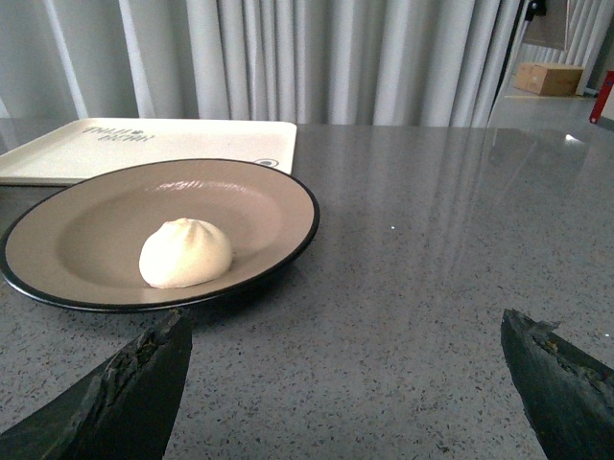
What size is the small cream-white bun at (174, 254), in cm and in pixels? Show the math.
Actual span ≈ 5.8 cm
Endpoints: (139, 263), (229, 241)
Span in the image = √((229 - 139)² + (263 - 241)²) = 93 px
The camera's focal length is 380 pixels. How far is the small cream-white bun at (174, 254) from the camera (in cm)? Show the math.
Depth = focal length × actual span / span in the image = 380 × 5.8 / 93 = 23.7 cm
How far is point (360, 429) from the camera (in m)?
0.194
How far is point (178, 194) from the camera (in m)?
0.370
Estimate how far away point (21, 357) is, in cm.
23.0
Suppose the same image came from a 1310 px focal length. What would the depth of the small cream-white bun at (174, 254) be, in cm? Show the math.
Depth = focal length × actual span / span in the image = 1310 × 5.8 / 93 = 81.7 cm
